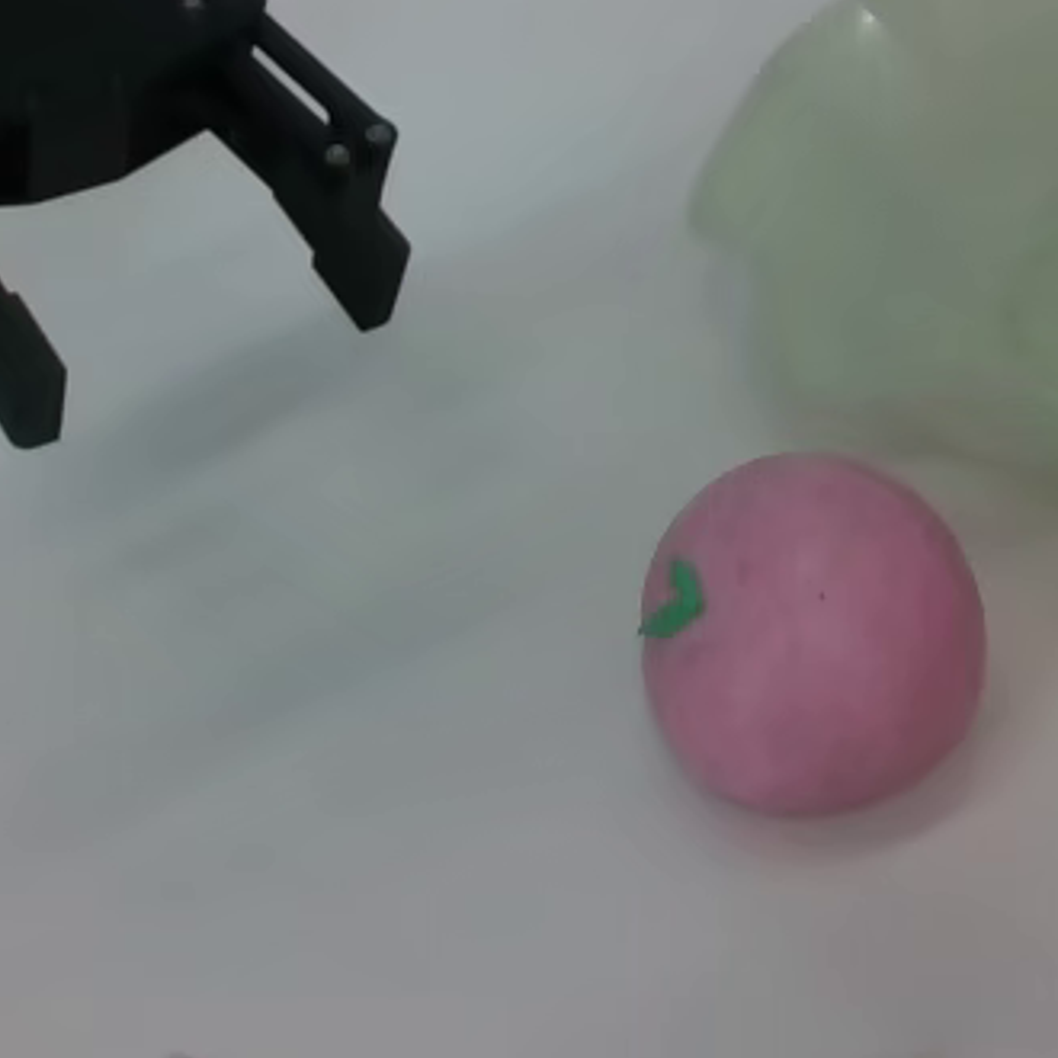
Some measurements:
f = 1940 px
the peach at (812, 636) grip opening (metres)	0.062
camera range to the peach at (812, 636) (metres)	0.339
